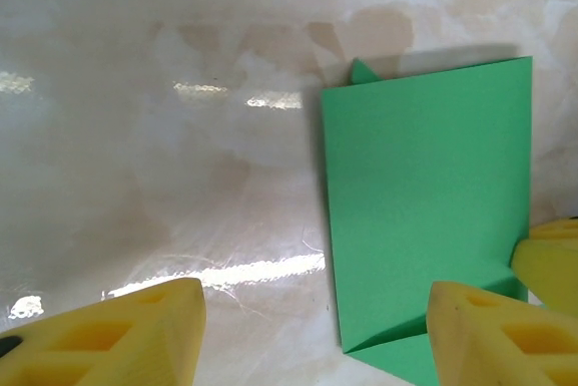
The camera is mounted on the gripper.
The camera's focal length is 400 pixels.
measured fingertip distance to the green paper at pixel 428,150: 72 millimetres
